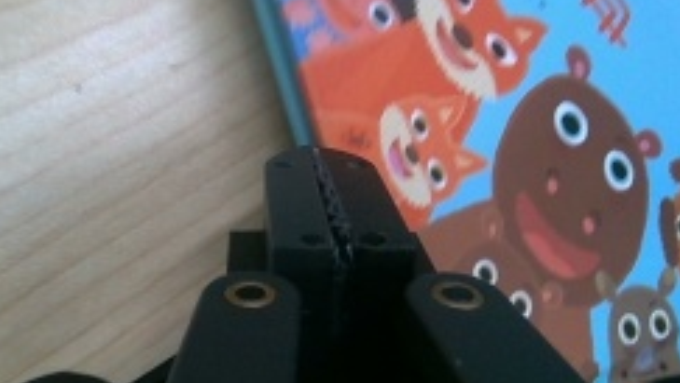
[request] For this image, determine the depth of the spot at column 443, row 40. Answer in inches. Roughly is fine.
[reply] 5 inches
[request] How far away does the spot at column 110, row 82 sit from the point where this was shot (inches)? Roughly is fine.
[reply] 4 inches
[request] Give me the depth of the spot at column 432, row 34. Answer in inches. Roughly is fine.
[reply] 5 inches
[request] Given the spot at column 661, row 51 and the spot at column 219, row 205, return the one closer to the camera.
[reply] the spot at column 219, row 205
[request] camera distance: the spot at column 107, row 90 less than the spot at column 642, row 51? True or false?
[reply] true
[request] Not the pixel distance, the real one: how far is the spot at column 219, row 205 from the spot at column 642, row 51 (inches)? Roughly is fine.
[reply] 5 inches
